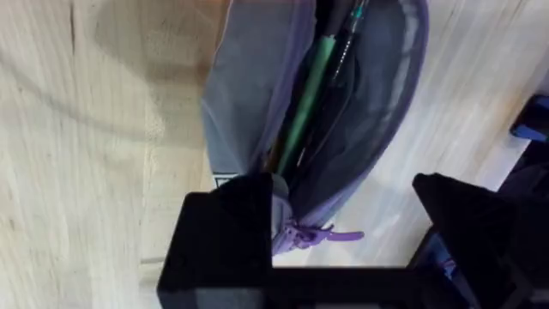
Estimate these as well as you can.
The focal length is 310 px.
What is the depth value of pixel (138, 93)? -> 9.0 in
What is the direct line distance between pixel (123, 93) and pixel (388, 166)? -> 10.0 in
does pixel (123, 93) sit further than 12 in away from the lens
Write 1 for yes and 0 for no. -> 0
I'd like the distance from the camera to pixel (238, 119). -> 7.3 in
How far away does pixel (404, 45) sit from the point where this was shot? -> 6.6 in
